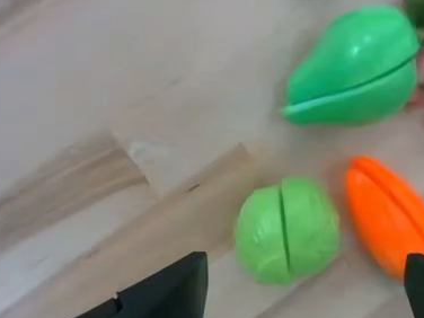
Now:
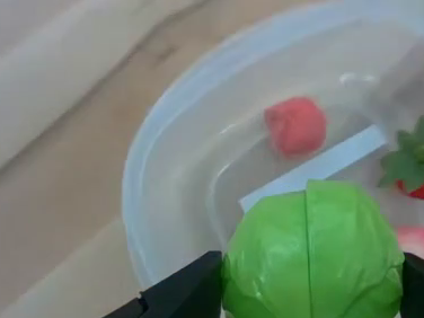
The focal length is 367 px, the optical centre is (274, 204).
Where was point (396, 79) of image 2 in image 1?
out of view
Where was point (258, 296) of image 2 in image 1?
moved
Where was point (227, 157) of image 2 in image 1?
out of view
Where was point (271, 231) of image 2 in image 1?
moved
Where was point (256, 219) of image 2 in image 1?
moved
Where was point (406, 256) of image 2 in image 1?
on the gripper
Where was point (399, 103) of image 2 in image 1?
out of view
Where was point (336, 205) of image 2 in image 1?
moved
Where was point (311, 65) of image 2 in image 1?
out of view
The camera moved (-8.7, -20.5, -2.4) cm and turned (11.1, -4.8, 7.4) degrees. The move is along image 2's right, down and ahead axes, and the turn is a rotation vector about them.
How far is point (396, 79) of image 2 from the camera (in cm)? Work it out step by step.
Same point in image 1: out of view, so can't triangulate
Depth by eye ~ 19.6 cm
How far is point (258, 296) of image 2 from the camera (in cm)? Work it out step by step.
Same point in image 1: it moved, so can't triangulate
Depth by eye ~ 8.9 cm
